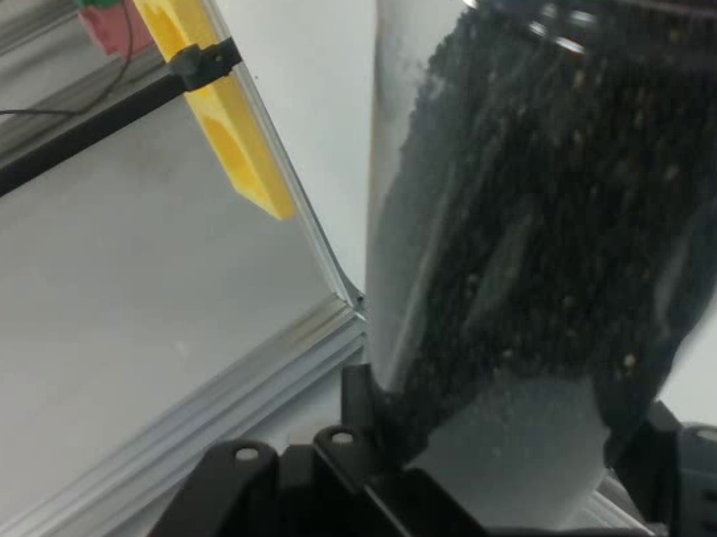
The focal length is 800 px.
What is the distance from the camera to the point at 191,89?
0.701m

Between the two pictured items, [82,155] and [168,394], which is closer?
[168,394]

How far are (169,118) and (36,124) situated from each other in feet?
0.860

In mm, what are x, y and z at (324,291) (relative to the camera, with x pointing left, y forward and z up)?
(43, 1012, -29)

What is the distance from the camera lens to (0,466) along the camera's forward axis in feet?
3.342

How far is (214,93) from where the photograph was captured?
2.800 feet

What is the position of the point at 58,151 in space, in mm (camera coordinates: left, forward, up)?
(247, 661, 97)

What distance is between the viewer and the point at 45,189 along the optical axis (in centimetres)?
152.2

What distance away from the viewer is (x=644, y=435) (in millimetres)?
154

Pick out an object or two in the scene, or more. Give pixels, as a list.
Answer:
- jar [553,203]

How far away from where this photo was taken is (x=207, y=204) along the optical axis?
53.51 inches

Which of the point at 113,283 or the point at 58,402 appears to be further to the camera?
the point at 113,283

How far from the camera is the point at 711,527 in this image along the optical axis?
10.7cm

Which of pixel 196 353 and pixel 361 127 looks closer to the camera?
pixel 361 127

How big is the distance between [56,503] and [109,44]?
4.427 ft

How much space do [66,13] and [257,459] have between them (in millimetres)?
2613

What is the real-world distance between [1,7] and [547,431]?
9.083 ft

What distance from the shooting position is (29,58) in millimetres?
2268
